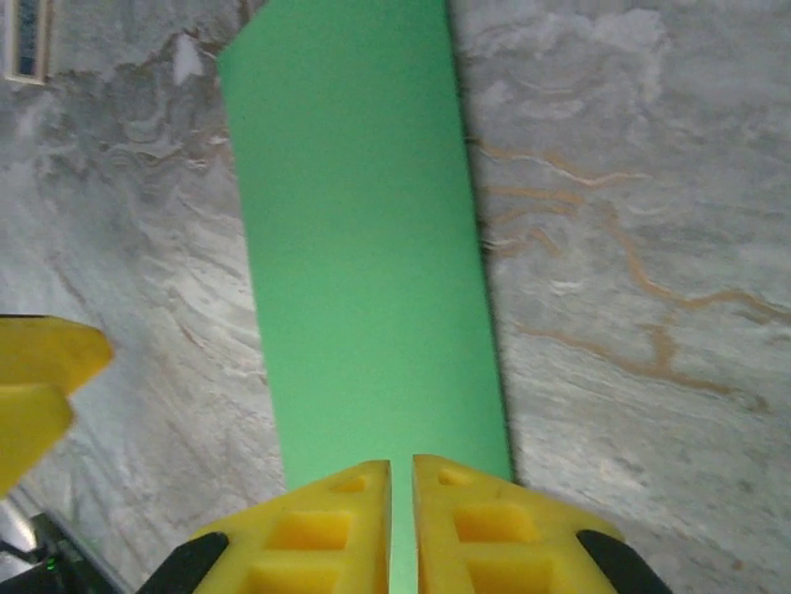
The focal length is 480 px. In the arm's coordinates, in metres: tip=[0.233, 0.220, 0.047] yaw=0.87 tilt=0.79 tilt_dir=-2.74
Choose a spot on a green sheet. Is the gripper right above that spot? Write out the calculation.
Green sheet: pixel (339, 87)
Where the gripper would land: (492, 430)
Offset right in the image ≈ -0.044 m
Offset up in the image ≈ 0.088 m
Image right, in the arm's axes = (cos(yaw), sin(yaw)) = (cos(0.87), sin(0.87)) = (0.645, 0.764)
Image up, in the arm's axes = (-sin(yaw), cos(yaw)) = (-0.764, 0.645)
Move = offset right × image right + offset up × image up = -0.044 × (0.645, 0.764) + 0.088 × (-0.764, 0.645) = (-0.096, 0.023) m
Goal = tip + move = (0.233, 0.220) + (-0.096, 0.023) = (0.137, 0.243) m
Distance to move = √((-0.096)² + 0.023²) = 0.099 m
Lined up (within 0.02 m)? 0.099 ≥ 0.02, so no
